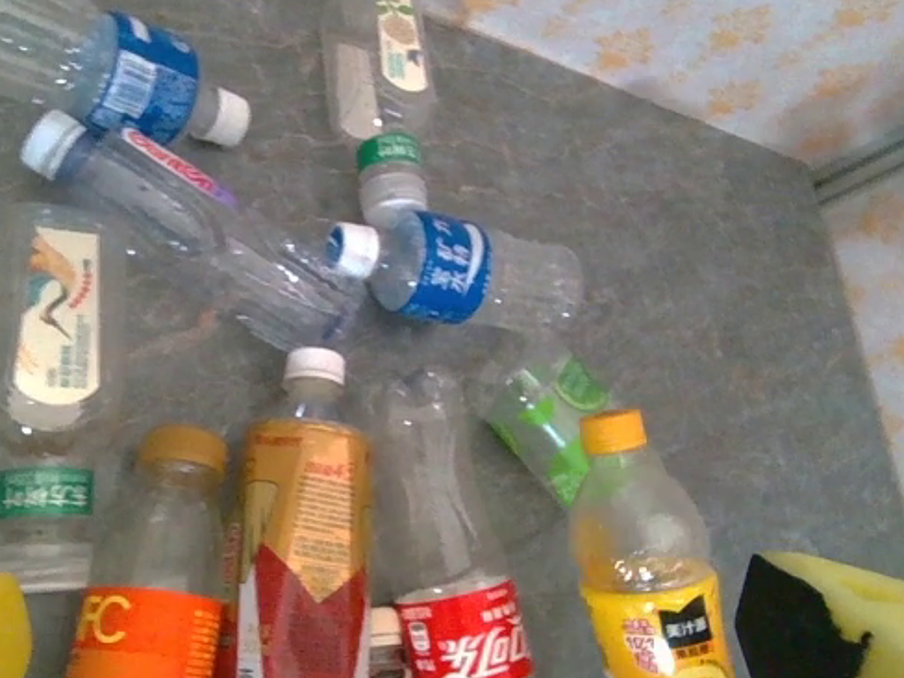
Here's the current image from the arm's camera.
To slide the yellow-labelled bottle at pixel 641,538 away from the centre of the photo, which side of it should I push, left or right?
Left.
Bucketing x into two bins where bin 0 is the right half, which does the yellow-labelled bottle at pixel 641,538 fall in, column 0 or column 1?
Column 0.
Which gripper side, left or right, should face away from the yellow cap at pixel 612,430 for a sideways push, as the camera sees it?
Left.
